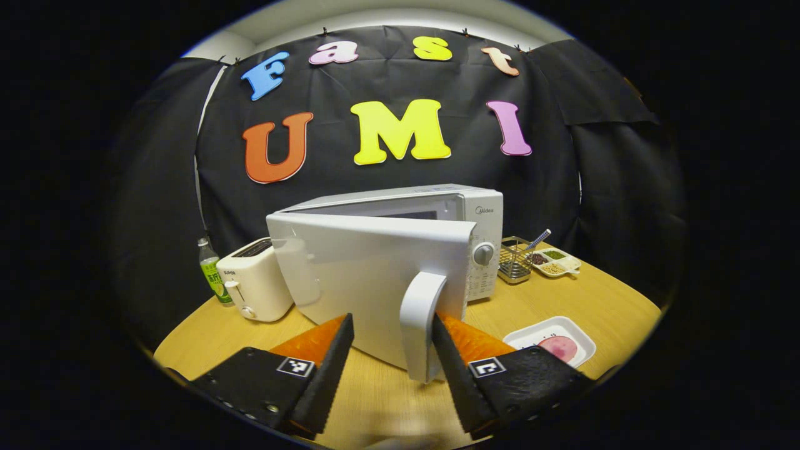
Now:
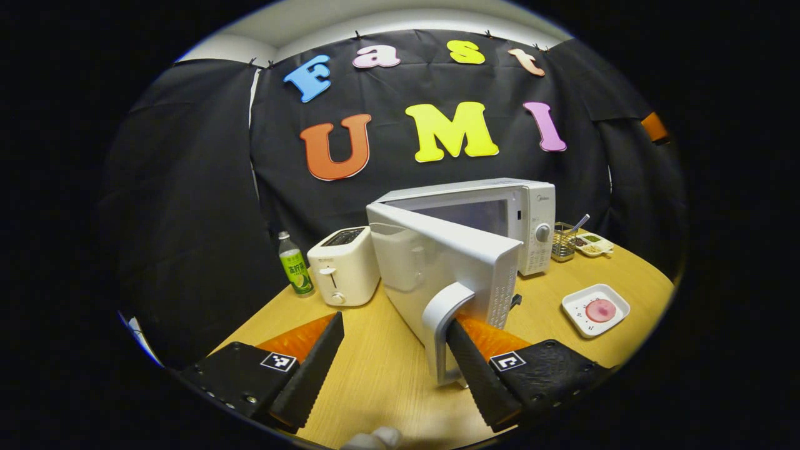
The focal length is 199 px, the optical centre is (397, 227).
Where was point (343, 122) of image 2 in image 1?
[284, 121]
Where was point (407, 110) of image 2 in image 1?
[353, 108]
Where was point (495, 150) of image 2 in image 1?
[446, 152]
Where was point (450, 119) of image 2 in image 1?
[398, 117]
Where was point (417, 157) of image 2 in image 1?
[356, 159]
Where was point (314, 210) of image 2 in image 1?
[248, 215]
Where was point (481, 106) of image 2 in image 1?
[437, 104]
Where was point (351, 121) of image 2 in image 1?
[293, 120]
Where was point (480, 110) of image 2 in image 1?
[435, 108]
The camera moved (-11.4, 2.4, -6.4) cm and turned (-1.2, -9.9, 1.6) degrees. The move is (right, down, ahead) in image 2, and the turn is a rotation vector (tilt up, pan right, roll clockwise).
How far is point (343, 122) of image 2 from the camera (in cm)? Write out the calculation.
Same point in image 1: (284, 121)
Lens distortion: too large to triangulate
Depth by eye ≈ 68.9 cm
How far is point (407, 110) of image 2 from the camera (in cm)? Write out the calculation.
Same point in image 1: (353, 108)
Lens distortion: too large to triangulate
Depth by eye ≈ 68.4 cm
